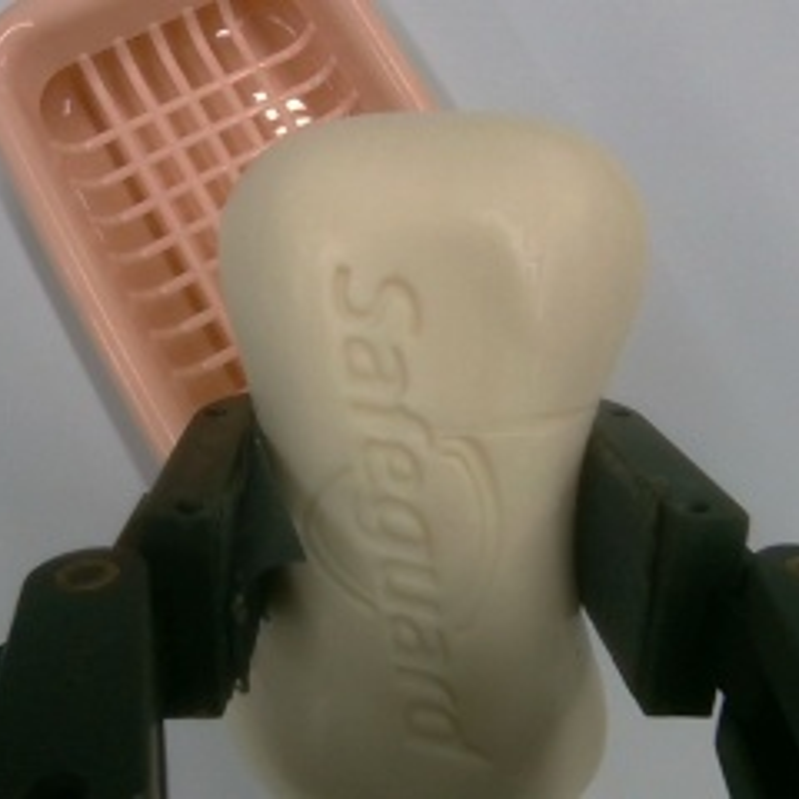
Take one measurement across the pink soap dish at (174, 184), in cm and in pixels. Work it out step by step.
True size ~ 8.8 cm
Opposite edges: (48, 252), (407, 62)
Size in pixels = sqrt((407 - 48)**2 + (252 - 62)**2) = 406 px
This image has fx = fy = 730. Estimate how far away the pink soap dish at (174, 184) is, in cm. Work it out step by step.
Depth = focal length * true size / size in pixels = 730 * 8.8 / 406 = 15.8 cm
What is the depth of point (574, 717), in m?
0.090
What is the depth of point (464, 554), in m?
0.082
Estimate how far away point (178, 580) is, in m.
0.071
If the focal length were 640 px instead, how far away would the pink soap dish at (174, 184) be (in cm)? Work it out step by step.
Depth = focal length * true size / size in pixels = 640 * 8.8 / 406 = 13.9 cm
